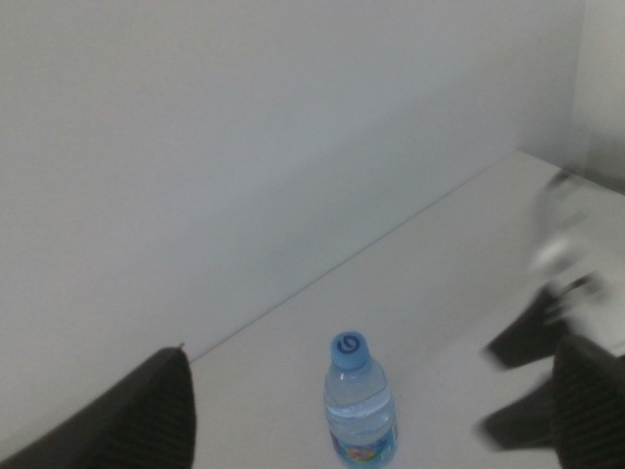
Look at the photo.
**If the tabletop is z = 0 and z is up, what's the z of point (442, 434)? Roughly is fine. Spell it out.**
Zero centimetres.

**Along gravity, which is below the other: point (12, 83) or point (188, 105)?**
Point (188, 105).

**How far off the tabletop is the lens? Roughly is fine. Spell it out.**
Fifty-six centimetres.

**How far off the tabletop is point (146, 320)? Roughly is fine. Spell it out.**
Ten centimetres.

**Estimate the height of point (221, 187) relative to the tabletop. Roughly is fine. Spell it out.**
Twenty-one centimetres.

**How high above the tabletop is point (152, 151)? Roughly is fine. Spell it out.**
Twenty-eight centimetres.

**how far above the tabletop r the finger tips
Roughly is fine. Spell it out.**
Forty-six centimetres.

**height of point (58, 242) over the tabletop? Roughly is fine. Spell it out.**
Twenty-four centimetres.

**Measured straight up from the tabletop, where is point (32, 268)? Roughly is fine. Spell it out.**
Twenty-three centimetres.

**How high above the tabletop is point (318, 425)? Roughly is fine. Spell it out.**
Zero centimetres.

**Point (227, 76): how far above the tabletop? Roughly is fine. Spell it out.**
Thirty-two centimetres.

